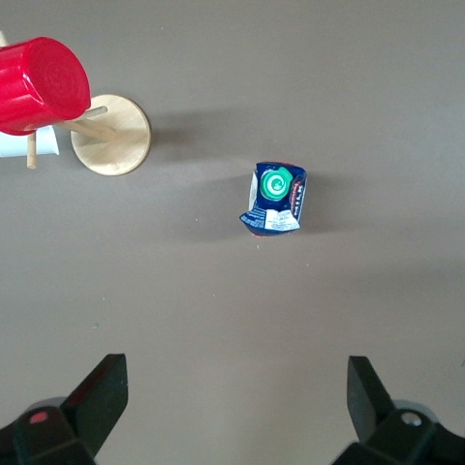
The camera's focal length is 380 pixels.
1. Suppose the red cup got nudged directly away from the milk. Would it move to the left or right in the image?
left
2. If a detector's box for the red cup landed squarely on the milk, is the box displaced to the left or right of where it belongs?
right
